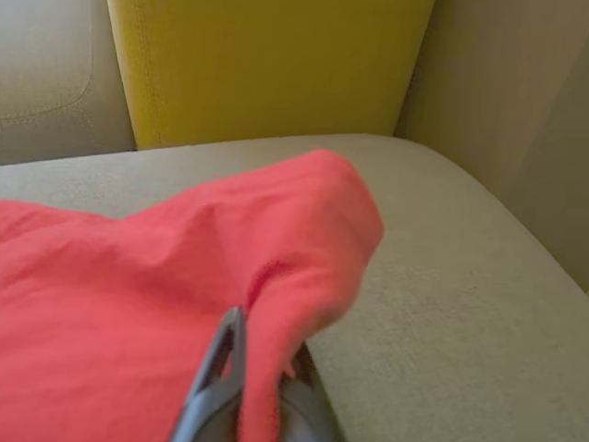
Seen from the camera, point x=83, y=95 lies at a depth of 0.513 metres.
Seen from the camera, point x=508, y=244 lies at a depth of 0.335 metres.
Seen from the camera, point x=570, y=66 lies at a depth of 0.314 metres.
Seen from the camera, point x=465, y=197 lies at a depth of 0.375 metres.
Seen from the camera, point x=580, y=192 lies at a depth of 0.380 metres.
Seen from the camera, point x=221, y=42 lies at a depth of 0.412 metres.
